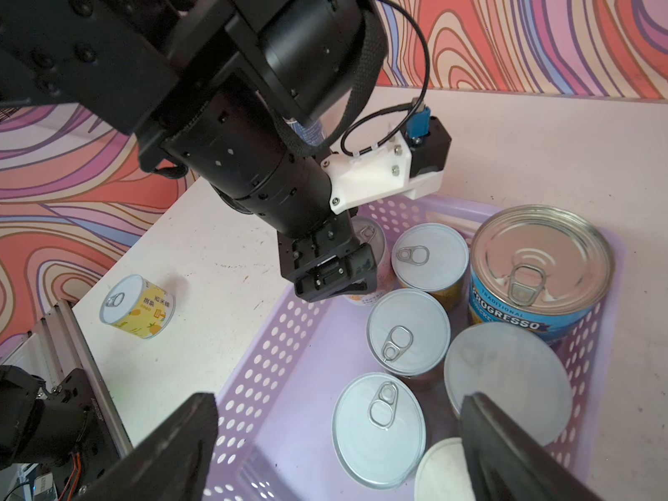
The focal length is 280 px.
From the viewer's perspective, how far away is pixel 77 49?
0.108 meters

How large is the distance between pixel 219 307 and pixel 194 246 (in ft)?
0.526

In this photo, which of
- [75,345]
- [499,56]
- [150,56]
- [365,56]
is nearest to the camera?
[150,56]

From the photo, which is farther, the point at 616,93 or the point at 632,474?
the point at 616,93

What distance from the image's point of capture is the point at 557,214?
0.208 m

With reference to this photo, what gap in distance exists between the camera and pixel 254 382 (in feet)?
0.942

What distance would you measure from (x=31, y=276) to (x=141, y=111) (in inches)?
25.57

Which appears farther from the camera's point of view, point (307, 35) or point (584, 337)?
point (584, 337)

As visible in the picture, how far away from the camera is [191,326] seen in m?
0.434

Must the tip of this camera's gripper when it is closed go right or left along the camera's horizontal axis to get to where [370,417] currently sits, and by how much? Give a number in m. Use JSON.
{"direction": "right", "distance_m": 0.026}

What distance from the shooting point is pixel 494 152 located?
0.411m

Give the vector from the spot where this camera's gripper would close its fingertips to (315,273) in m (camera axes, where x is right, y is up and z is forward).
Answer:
(-0.019, 0.033, 0.138)

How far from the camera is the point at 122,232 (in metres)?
0.633

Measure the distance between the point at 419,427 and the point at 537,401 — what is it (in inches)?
3.29

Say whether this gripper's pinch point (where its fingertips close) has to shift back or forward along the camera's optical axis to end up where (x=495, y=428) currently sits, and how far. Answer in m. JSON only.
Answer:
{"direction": "back", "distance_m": 0.021}

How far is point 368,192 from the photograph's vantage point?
0.716 feet

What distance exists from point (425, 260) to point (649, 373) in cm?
20.2

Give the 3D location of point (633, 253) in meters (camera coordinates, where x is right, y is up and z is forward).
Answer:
(0.309, -0.003, 0.279)

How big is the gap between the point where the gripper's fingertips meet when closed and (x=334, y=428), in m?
0.167

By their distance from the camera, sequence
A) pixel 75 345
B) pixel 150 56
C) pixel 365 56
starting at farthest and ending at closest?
pixel 75 345
pixel 365 56
pixel 150 56

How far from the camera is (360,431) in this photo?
0.750 feet

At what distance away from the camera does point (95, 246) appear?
0.605m

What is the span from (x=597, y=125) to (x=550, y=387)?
15.10 inches

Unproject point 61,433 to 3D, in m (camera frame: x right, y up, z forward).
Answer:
(-0.339, -0.213, 0.360)

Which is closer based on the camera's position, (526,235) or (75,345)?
(526,235)

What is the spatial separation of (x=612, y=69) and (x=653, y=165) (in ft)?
0.533

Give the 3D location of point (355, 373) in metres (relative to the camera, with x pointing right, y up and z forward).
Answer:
(0.024, -0.127, 0.312)
